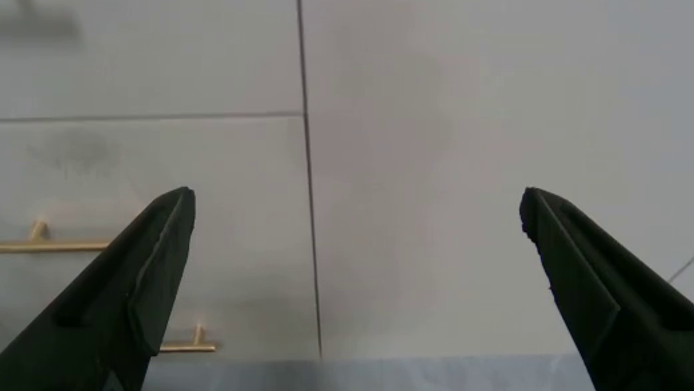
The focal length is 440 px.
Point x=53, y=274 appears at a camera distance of 49 centimetres.
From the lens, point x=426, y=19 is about 28 centimetres away.
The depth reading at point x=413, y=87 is 32 centimetres.
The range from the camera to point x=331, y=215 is 43 centimetres.
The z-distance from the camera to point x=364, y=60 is 30 centimetres.
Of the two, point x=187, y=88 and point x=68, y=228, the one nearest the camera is point x=187, y=88.
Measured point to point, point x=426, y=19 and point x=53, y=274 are 49 centimetres apart.
